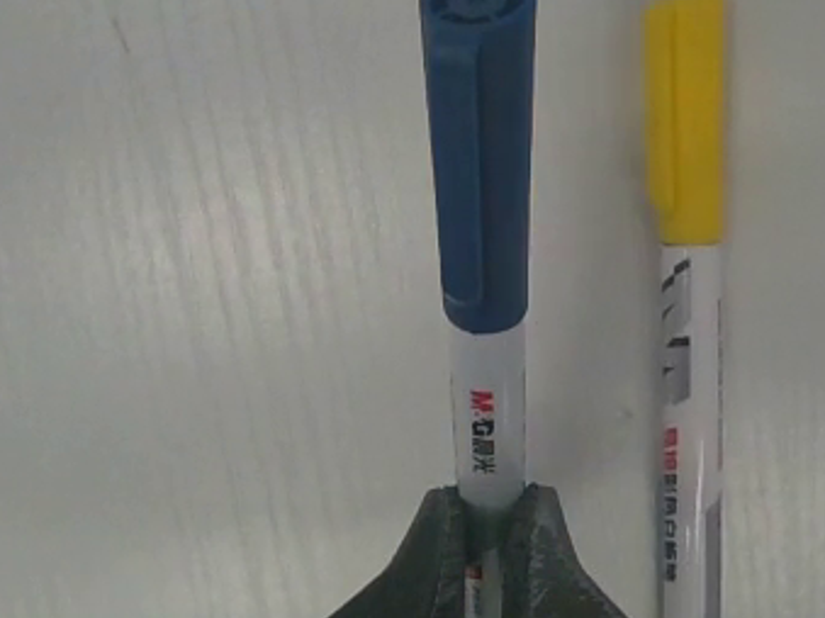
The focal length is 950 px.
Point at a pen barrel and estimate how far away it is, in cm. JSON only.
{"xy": [692, 268], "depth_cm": 15.8}
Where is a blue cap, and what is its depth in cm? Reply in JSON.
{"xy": [475, 13], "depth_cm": 9.5}
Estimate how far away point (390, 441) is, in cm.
17.4
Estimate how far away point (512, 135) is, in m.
0.10
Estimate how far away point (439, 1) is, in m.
0.10
